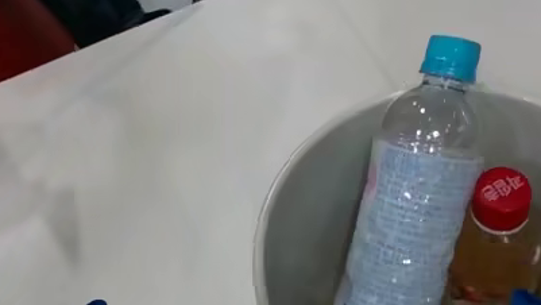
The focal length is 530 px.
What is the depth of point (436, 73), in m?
0.29
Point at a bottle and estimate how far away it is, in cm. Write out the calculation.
Position in the image: (425, 163)
Edge pixels: (363, 194), (461, 222)
Size in pixels = √((461 - 363)² + (222 - 194)²) = 102 px
Physical size ≈ 5.8 cm
Depth = focal length · physical size / size in pixels = 530 · 5.8 / 102 = 30.1 cm
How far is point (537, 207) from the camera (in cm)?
34.2
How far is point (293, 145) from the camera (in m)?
0.61
